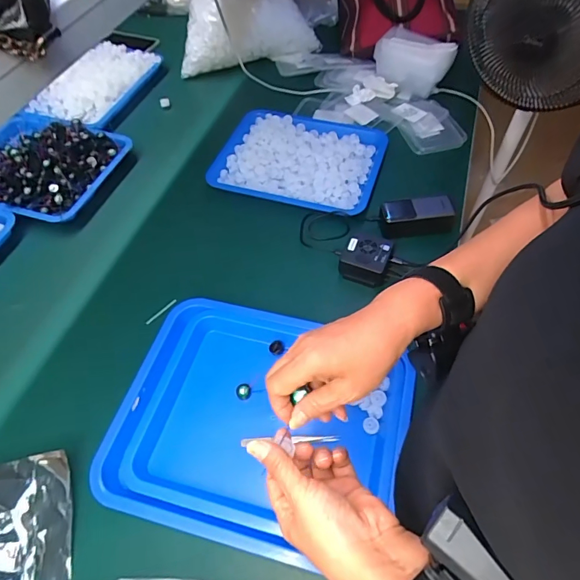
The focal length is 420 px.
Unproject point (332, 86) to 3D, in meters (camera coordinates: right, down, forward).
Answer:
(0.106, -0.502, 1.002)

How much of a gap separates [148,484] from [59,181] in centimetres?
58.4

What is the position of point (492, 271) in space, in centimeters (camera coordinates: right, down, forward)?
(18.0, -1.7, 36.2)

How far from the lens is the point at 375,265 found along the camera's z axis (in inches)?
27.19

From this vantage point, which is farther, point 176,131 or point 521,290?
point 176,131

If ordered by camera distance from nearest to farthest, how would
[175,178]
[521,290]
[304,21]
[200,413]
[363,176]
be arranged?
1. [521,290]
2. [200,413]
3. [363,176]
4. [175,178]
5. [304,21]

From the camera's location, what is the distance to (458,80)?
947 mm

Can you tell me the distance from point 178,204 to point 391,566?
81.3 cm

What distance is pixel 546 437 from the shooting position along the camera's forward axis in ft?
0.697

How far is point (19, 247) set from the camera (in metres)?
0.764

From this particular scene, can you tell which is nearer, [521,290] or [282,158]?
[521,290]

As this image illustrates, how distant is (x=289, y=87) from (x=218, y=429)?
30.07 inches

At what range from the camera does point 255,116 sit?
901mm

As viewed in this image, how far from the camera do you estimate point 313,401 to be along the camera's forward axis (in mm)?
356

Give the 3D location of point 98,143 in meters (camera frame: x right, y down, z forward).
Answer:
(-0.391, -0.300, 0.859)

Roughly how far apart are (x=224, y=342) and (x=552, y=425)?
1.688ft

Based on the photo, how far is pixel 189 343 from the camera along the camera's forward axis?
657mm

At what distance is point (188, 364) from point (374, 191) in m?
0.474

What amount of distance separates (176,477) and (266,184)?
528 millimetres

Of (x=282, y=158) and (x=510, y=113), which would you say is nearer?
(x=282, y=158)

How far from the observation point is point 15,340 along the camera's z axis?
760mm

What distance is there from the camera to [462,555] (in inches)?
9.99

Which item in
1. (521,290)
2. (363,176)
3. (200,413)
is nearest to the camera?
(521,290)
